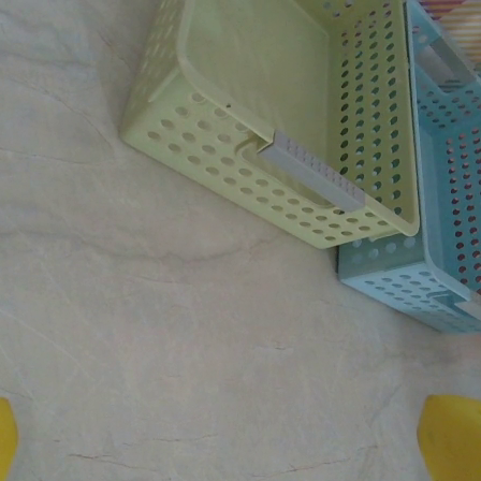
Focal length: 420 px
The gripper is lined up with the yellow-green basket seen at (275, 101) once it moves 5.4 cm right and 3.5 cm up.
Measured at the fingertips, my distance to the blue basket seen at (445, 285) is 26.8 cm.
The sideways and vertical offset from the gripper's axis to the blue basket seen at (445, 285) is 16.7 cm right and 7.7 cm down.
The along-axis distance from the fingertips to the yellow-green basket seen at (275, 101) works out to 31.9 cm.
